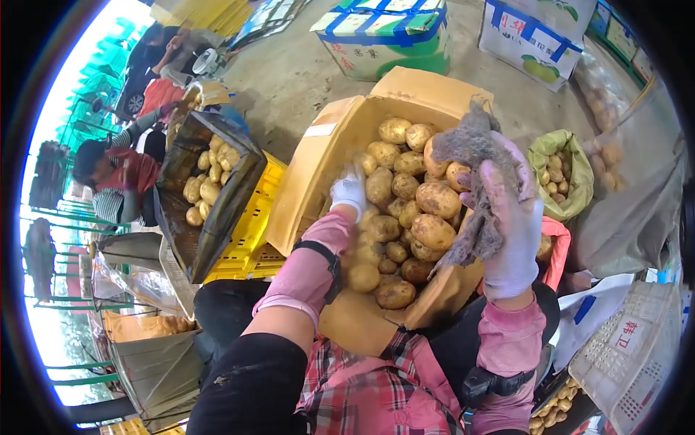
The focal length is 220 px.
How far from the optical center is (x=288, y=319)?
236mm

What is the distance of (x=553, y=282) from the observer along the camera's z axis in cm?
38.4

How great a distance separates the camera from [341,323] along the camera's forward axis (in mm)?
452

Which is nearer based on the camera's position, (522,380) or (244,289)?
(522,380)

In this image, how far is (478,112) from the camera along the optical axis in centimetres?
15.6

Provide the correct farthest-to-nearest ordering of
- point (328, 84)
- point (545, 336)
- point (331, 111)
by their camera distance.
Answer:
point (328, 84) > point (331, 111) > point (545, 336)

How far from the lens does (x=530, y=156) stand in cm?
43.6

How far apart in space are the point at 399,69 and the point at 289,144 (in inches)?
25.49

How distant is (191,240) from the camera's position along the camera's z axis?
613 millimetres

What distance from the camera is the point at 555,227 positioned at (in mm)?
394

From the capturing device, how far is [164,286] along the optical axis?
856 millimetres

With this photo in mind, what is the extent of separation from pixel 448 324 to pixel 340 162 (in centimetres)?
47.3

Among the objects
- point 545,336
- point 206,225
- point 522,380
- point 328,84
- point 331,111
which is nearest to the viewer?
point 522,380

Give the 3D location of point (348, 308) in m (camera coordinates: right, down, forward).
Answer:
(-0.018, 0.155, 0.451)

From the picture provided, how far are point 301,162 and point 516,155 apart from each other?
1.539ft

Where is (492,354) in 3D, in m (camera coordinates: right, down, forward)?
(0.164, 0.145, 0.205)

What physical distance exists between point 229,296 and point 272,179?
1.042 feet

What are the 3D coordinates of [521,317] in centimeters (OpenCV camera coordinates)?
(16.9, 8.5, 17.2)

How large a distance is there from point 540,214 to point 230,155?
2.798ft

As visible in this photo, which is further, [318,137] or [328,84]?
[328,84]

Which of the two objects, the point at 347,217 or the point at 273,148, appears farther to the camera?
the point at 273,148

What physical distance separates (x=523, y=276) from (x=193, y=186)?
3.245 ft

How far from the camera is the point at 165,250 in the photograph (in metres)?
0.898
